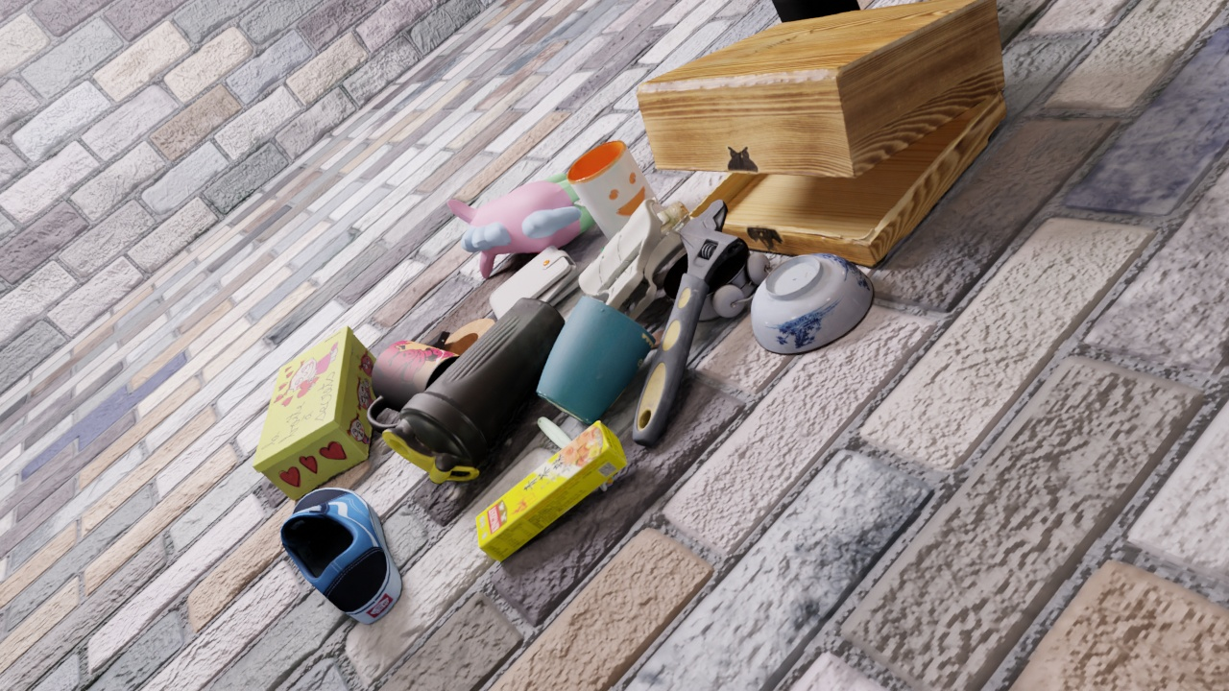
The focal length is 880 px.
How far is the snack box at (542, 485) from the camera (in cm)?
76.4
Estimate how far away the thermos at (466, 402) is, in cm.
92.4
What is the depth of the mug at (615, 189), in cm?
108.5
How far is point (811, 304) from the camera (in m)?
0.764
